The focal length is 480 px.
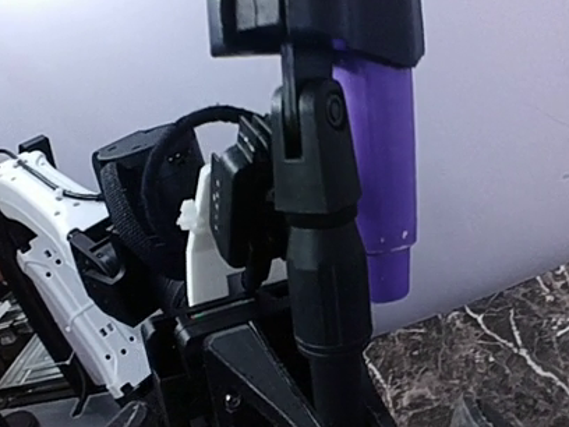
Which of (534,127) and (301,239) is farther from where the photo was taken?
(534,127)

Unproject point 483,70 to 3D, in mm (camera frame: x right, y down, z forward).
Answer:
(271, -193, 593)

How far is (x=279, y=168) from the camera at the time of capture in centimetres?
13.7

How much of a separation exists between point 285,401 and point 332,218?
0.070 metres

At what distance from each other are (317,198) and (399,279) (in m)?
0.045

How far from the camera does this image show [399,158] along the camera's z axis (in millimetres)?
141

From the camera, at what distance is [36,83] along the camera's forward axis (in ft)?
1.958

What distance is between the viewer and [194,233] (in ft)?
0.634

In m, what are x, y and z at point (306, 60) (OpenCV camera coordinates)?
(0.006, -0.041, 0.123)

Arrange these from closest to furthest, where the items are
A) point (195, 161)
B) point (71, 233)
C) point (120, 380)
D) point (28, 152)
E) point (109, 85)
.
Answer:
point (195, 161)
point (71, 233)
point (28, 152)
point (120, 380)
point (109, 85)

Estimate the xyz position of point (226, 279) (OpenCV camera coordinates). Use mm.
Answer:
(-25, 29, 207)

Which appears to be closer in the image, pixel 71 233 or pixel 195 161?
pixel 195 161

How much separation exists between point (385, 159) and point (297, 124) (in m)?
0.030

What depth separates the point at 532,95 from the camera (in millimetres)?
602

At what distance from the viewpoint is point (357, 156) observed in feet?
0.464

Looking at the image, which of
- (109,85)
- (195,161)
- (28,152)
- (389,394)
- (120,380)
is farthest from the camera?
(109,85)

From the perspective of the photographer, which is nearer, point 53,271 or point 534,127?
point 53,271

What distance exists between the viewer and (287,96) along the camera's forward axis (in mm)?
127

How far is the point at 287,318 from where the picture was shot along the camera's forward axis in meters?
0.193

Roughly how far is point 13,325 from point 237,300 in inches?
47.24

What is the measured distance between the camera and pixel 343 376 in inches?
5.66

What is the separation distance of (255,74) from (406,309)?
1.366ft

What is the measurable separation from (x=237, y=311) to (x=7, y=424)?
2.476 ft
